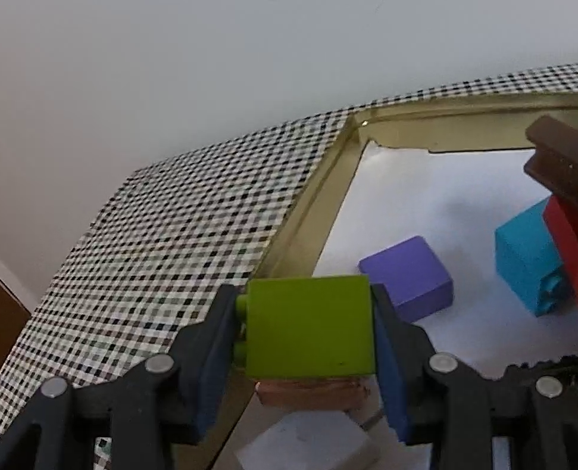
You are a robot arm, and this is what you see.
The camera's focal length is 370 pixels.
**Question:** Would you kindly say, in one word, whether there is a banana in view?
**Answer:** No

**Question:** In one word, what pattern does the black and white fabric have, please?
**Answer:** Checked

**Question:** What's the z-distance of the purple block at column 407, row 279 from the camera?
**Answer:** 6.2 inches.

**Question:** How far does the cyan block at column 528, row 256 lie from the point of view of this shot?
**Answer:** 5.0 inches.

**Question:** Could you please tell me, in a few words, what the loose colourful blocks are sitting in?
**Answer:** A gold-rimmed tray

